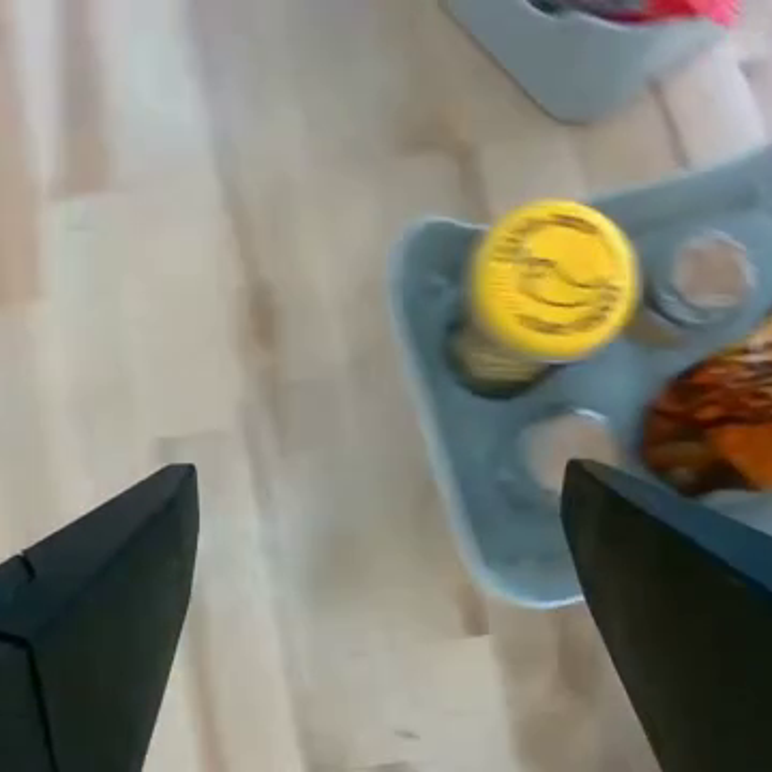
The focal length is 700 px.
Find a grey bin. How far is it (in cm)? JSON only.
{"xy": [580, 61], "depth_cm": 28.2}
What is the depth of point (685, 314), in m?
0.261
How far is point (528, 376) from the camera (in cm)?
26.0
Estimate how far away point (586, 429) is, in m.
0.262
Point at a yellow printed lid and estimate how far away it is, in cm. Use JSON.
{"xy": [556, 271], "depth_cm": 21.0}
